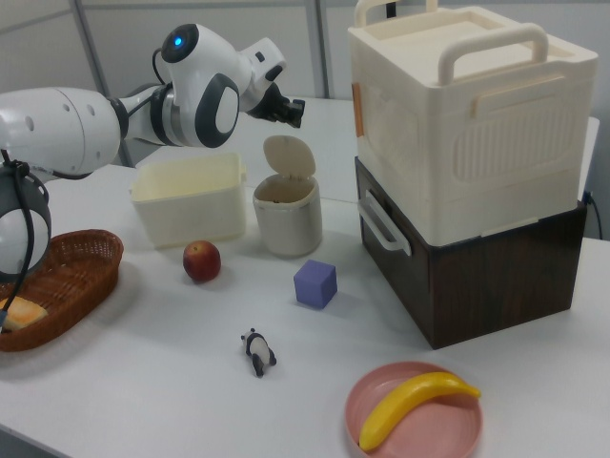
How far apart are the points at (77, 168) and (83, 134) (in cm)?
4.4
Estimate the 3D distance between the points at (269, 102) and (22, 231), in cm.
54.3
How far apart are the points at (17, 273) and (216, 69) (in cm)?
43.9
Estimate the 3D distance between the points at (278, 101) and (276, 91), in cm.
1.9
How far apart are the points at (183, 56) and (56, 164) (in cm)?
27.6
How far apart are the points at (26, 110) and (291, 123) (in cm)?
58.7
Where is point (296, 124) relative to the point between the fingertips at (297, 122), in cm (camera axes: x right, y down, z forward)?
-0.2, 0.7, -1.6
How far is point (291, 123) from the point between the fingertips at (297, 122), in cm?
2.9
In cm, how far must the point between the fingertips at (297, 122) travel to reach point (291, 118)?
5.2
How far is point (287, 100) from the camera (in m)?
1.059
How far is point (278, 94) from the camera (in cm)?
103.6
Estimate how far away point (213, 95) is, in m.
0.871
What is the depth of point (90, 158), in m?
0.693
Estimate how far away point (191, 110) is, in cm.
86.6
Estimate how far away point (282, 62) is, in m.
0.962
